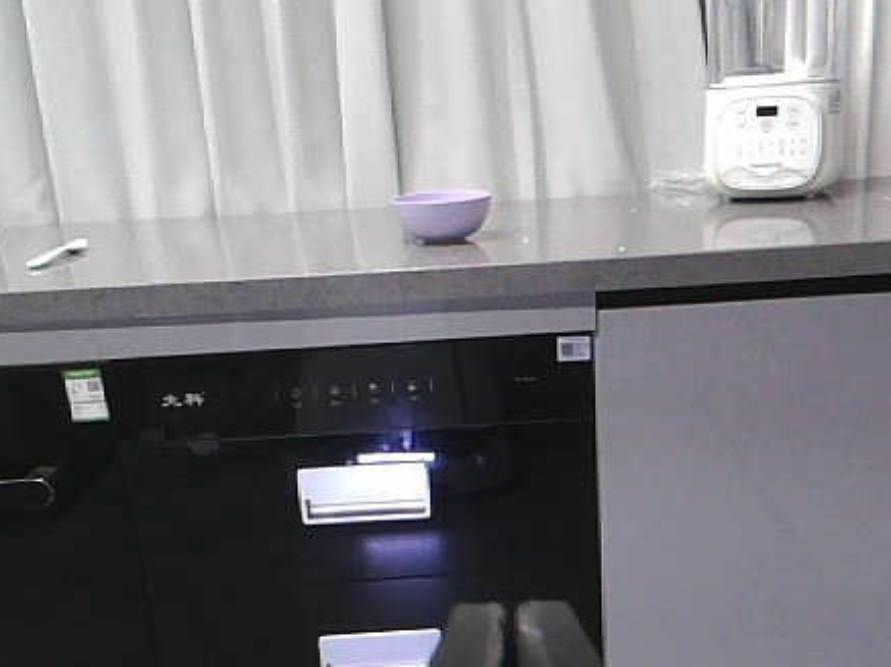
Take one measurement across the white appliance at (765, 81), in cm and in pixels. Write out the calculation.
True size: about 18.4 cm
Opposite edges: (711, 81), (841, 83)
Size in the image = sqrt((841 - 711)^2 + (83 - 81)^2) = 130 px
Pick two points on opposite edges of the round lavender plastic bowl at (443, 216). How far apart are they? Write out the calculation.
True size: about 11.2 cm
Opposite edges: (398, 216), (484, 216)
Size in the image = 484 - 398 = 86 px
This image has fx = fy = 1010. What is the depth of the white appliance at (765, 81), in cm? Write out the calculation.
Depth = focal length * true size / size in the image = 1010 * 18.4 / 130 = 143.0 cm
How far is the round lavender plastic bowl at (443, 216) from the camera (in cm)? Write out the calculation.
Depth = focal length * true size / size in the image = 1010 * 11.2 / 86 = 131.5 cm
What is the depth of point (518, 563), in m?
1.27
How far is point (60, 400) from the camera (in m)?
1.22
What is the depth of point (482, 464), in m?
1.23
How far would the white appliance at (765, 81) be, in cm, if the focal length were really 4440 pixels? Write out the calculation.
Depth = focal length * true size / size in the image = 4440 * 18.4 / 130 = 628.4 cm
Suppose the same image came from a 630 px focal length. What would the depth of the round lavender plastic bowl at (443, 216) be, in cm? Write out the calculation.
Depth = focal length * true size / size in the image = 630 * 11.2 / 86 = 82.0 cm
